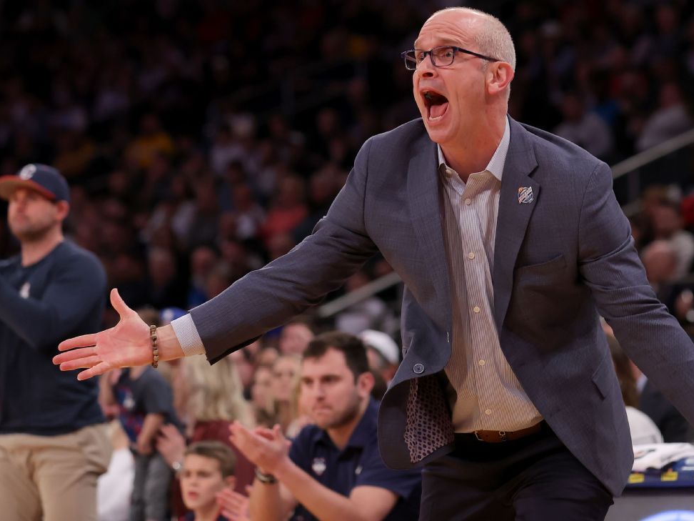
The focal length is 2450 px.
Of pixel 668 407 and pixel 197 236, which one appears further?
pixel 197 236

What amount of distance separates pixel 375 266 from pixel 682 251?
12.4 ft

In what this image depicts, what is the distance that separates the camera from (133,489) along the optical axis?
14.4 m

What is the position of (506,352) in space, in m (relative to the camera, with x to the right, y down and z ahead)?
(0.41, 0.24, 6.27)

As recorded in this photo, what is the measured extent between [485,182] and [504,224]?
267mm

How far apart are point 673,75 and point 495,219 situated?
52.7 ft

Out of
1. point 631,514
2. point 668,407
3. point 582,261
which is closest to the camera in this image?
point 582,261

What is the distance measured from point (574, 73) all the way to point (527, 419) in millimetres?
18641

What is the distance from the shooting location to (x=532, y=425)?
645 centimetres

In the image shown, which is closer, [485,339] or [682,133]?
[485,339]

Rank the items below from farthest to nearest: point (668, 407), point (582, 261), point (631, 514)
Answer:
point (668, 407)
point (631, 514)
point (582, 261)

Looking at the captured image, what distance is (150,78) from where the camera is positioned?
32.0m

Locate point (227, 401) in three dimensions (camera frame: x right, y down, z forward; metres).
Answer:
(-0.69, 0.81, 14.09)

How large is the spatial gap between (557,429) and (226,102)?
2416 centimetres

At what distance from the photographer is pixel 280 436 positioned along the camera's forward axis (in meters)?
8.97

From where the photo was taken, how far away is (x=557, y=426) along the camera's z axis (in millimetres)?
6202

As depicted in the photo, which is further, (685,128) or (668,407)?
(685,128)

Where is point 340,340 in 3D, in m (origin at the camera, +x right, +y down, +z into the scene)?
(-0.03, 0.34, 10.57)

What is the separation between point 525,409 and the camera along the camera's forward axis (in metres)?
6.38

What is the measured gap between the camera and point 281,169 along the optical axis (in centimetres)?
2589

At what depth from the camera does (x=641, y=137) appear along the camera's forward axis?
886 inches

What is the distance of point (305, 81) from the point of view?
29.7 metres

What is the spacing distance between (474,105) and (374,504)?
351 cm
